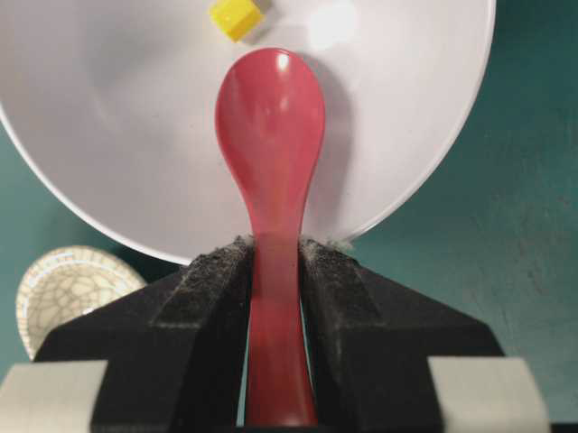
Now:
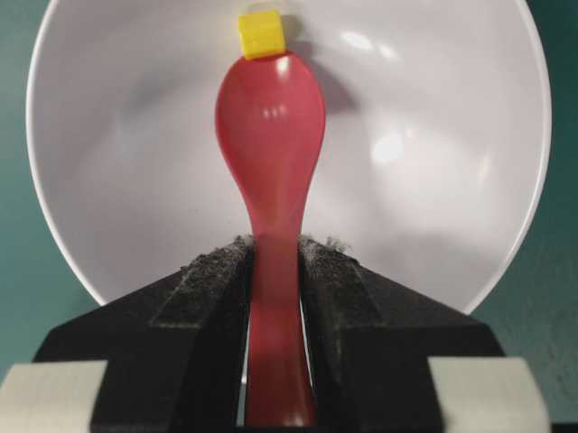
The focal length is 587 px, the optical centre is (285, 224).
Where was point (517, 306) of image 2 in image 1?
[485, 186]
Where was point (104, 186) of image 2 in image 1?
[44, 59]
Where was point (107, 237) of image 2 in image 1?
[51, 112]
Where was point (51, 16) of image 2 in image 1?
out of view
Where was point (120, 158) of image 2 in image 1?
[61, 31]
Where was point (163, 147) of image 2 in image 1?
[109, 23]
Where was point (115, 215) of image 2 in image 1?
[58, 90]
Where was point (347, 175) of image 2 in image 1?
[303, 50]
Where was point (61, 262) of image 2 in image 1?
[21, 161]
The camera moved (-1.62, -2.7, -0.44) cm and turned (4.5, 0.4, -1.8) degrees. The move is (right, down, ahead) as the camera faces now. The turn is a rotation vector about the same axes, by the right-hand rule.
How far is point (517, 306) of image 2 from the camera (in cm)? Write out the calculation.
Match in image 1: (485, 186)
Lens distortion: small
Without the rotation = (485, 186) rotated by (-4.5, -0.4, 1.8) degrees = (480, 238)
Shift in y = 238 - 306 = -68 px
Pixels from centre = 238 - 224 = 14 px
Depth = (focal length × move down - pixels from centre × move ahead) / shift = (587 × (-2.7) - 14 × (-0.44)) / (-68) = (-1584.9 - (-6.16)) / (-68) = -1578.74 / (-68) = 23.2 cm
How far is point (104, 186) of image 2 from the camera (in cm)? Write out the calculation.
Match in image 1: (44, 59)
Lens distortion: small
Without the rotation = (44, 59) rotated by (-4.5, -0.4, 1.8) degrees = (48, 100)
Shift in y = 100 - 186 = -86 px
Pixels from centre = 100 - 224 = -124 px
Depth = (focal length × move down - pixels from centre × move ahead) / shift = (587 × (-2.7) - (-124) × (-0.44)) / (-86) = (-1584.9 - 54.56) / (-86) = -1639.46 / (-86) = 19.1 cm
